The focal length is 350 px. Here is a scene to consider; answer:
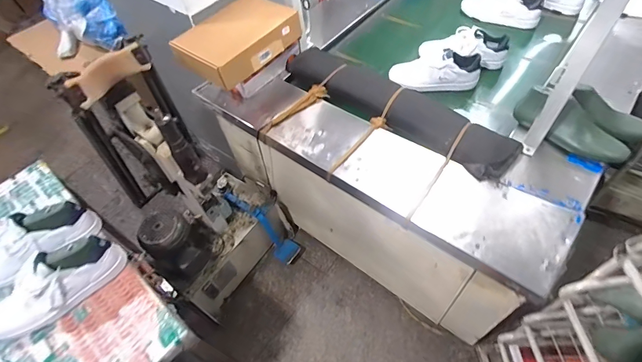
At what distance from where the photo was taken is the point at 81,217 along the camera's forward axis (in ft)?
2.961

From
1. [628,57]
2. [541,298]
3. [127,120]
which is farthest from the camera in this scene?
[628,57]

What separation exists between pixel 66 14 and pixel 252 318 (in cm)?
176.1

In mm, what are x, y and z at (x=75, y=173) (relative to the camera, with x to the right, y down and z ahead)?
(-1517, -48, 2142)

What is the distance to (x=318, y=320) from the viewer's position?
146.0cm

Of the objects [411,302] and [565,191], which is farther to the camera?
[411,302]

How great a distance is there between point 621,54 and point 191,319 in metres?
1.868

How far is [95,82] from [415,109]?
0.880 m

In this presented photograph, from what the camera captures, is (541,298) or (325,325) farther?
(325,325)

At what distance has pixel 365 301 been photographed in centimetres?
149.3

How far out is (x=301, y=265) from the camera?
5.270ft

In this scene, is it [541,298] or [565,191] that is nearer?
[541,298]

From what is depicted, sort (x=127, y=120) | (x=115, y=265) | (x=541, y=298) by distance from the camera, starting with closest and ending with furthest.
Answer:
(x=541, y=298), (x=115, y=265), (x=127, y=120)

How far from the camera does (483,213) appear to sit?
88.6 centimetres

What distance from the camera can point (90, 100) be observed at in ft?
2.805

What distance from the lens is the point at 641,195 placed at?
137.2 centimetres

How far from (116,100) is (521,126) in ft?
3.831

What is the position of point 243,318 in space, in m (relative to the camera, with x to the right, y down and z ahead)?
(-0.329, 0.585, 1.474)

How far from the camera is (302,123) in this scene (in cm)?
118.8

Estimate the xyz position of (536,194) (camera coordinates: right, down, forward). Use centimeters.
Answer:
(56.6, 3.6, 91.1)

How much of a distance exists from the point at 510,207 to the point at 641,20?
105.5 centimetres

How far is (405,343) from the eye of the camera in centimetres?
136.4

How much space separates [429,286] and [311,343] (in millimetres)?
534
